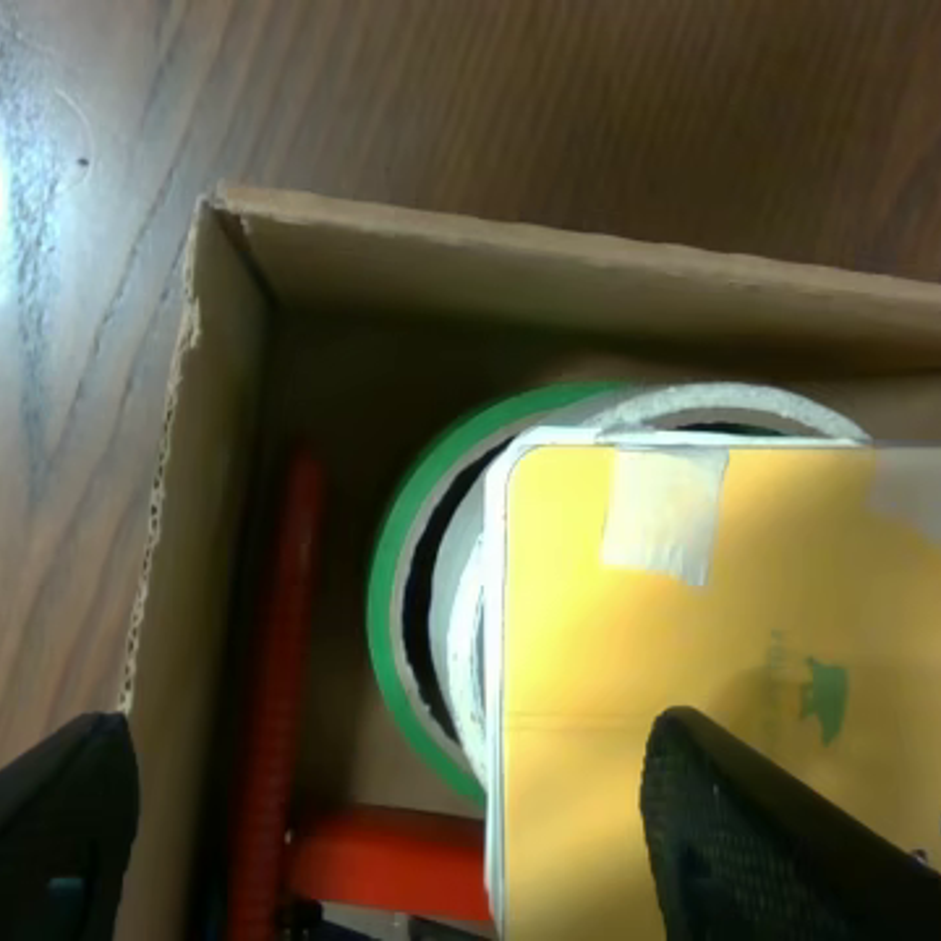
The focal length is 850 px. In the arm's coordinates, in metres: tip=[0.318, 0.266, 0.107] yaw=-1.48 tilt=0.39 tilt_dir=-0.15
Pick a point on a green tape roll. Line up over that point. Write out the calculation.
Green tape roll: at (422, 547)
Going straight down, the gripper lands at: (343, 584)
Offset right in the image ≈ 0.012 m
Offset up in the image ≈ 0.018 m
Image right, in the arm's axes = (cos(yaw), sin(yaw)) = (cos(-1.48), sin(-1.48)) = (0.091, -0.996)
Image up, in the arm's axes = (-sin(yaw), cos(yaw)) = (0.996, 0.091)
Move = offset right × image right + offset up × image up = 0.012 × (0.091, -0.996) + 0.018 × (0.996, 0.091) = (0.019, -0.010) m
New position = tip + move = (0.318, 0.266) + (0.019, -0.010) = (0.337, 0.256) m
Length of the move = √(0.019² + (-0.010)²) = 0.021 m
Already lined up (within 0.02 m)? 0.021 ≥ 0.02, so no
